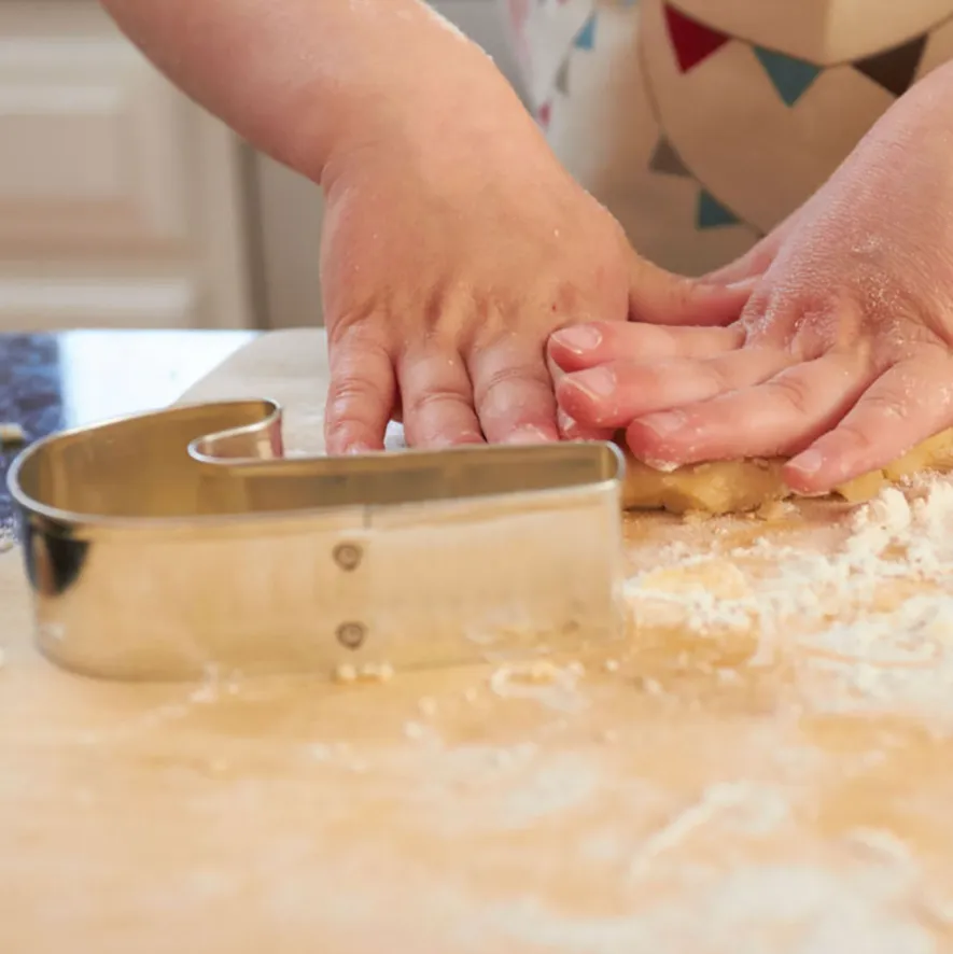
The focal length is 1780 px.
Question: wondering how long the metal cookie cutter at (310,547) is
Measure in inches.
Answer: I'd say 4 inches.

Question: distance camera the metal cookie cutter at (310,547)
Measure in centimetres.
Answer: The depth is 26 centimetres.

